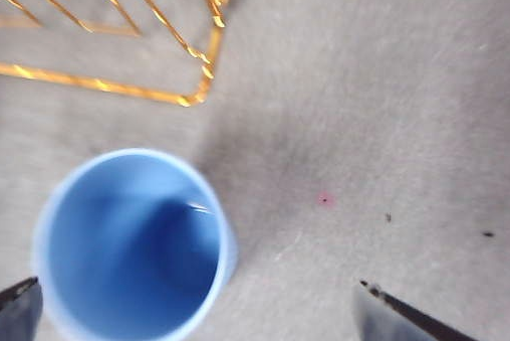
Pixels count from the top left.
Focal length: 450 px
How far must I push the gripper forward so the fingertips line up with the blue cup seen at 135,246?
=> 13.8cm
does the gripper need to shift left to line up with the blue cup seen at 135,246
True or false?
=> true
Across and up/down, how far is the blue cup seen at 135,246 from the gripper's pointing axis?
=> left by 4.3cm, down by 5.0cm
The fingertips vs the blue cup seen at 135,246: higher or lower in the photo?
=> lower
